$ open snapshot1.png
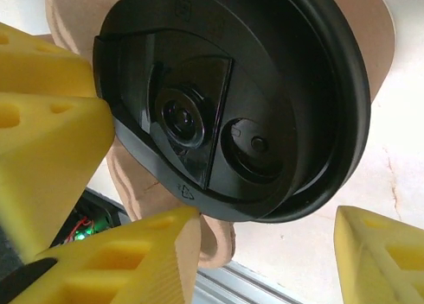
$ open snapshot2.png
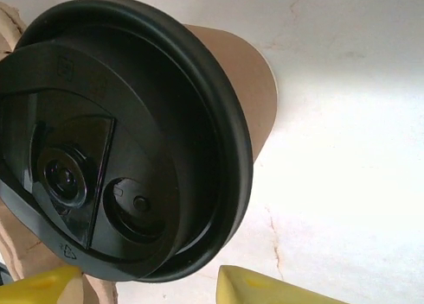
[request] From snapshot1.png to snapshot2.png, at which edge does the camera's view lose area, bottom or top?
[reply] bottom
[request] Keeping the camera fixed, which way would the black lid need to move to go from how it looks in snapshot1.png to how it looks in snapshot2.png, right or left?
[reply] left
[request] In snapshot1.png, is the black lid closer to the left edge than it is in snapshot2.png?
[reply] no
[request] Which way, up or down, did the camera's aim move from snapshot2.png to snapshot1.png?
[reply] down
